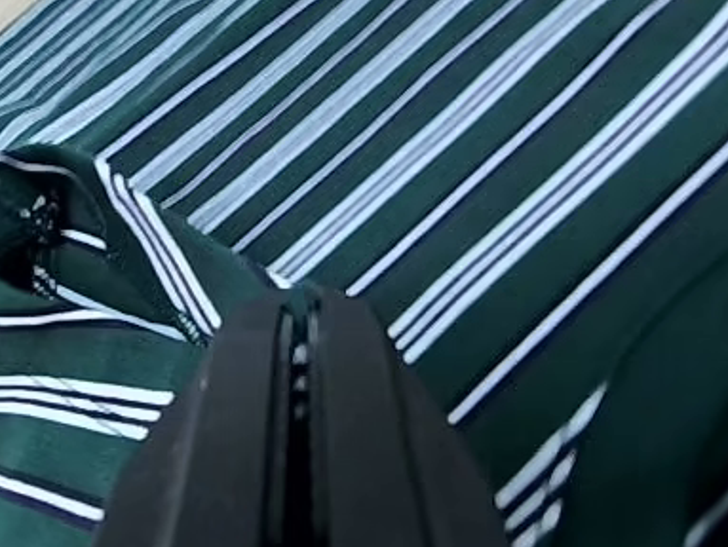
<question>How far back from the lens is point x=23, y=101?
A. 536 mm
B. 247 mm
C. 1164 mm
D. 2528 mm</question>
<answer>B.</answer>
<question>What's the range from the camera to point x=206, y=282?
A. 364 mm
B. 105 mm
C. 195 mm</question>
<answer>B.</answer>
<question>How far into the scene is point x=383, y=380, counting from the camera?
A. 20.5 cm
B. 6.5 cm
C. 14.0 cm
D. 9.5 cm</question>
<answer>B.</answer>
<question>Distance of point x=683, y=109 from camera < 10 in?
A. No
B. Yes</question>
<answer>B.</answer>
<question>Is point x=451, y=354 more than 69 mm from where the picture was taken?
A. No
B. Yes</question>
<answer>B.</answer>
